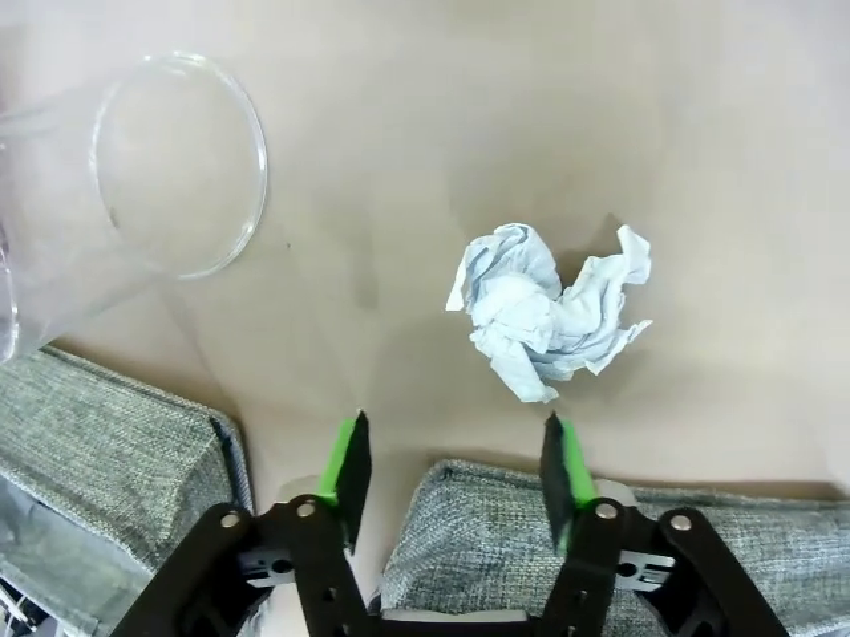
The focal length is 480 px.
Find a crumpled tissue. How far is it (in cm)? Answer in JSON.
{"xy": [547, 312], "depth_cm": 14.9}
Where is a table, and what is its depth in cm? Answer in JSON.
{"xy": [400, 159], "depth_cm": 14.9}
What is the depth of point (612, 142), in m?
0.144
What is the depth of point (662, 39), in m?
0.128
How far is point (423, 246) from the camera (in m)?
0.160
